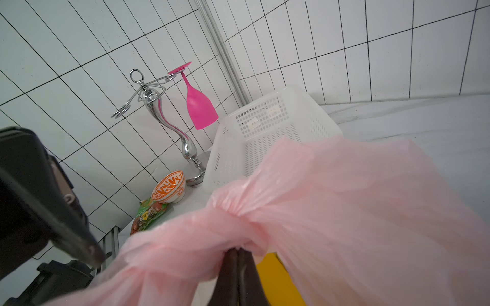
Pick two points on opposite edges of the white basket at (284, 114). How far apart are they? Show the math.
True span: about 26.9 cm
Edge pixels: (209, 156), (320, 107)
Span in the image = sqrt((320 - 209)^2 + (156 - 107)^2) = 121 px
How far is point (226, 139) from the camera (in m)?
0.531
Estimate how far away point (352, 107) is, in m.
0.494
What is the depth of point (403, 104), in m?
0.408
